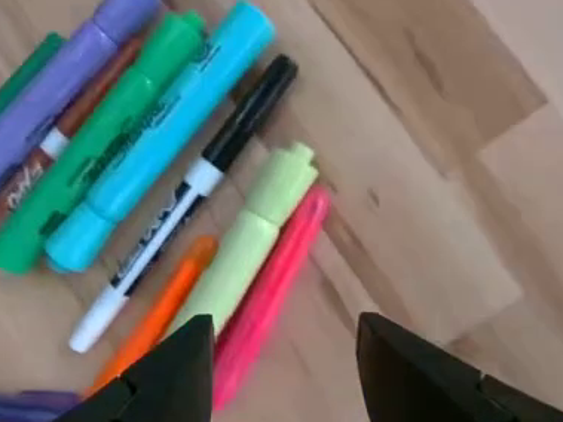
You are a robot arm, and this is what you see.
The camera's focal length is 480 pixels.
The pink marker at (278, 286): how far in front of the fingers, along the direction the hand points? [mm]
Roughly 62 mm.
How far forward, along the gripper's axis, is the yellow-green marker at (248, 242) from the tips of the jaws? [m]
About 0.06 m, forward only.
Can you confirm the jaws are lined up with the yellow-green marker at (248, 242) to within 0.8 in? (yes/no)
Yes.
